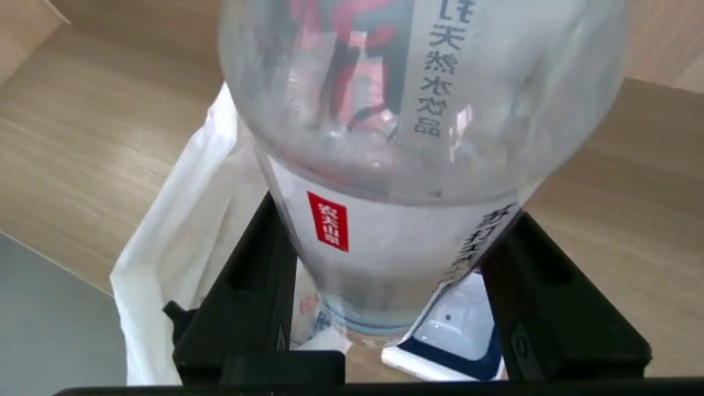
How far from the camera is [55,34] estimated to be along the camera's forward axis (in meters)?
0.605

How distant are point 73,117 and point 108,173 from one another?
13.8 cm

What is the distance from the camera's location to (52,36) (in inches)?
23.69

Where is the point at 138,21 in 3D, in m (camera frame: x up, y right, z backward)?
(0.314, -0.380, -0.634)

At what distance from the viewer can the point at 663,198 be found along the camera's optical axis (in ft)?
1.259

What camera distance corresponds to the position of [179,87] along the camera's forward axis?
544mm

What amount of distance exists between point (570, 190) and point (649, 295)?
0.408 feet

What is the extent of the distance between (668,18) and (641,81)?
8.7 centimetres

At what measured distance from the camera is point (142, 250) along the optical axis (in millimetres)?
350

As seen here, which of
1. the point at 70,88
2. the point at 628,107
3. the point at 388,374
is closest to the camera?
the point at 388,374

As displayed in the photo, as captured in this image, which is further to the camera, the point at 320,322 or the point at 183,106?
the point at 183,106

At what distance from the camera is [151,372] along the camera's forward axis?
28.0 cm

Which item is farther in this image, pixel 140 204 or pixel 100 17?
pixel 100 17

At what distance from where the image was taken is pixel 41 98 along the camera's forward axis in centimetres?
56.2

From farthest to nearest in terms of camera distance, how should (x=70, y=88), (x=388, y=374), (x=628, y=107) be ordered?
(x=70, y=88) > (x=628, y=107) > (x=388, y=374)

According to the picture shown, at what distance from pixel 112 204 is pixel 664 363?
0.621 metres

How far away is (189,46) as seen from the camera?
58.7cm

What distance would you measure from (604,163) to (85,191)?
64.8 centimetres

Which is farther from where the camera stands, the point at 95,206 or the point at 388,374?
the point at 95,206

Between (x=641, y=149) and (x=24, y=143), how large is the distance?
827 millimetres

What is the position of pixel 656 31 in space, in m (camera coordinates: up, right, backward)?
(0.186, 0.344, -0.398)

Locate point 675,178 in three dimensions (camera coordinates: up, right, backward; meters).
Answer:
(0.020, 0.361, -0.392)

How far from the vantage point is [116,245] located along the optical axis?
16.96 inches
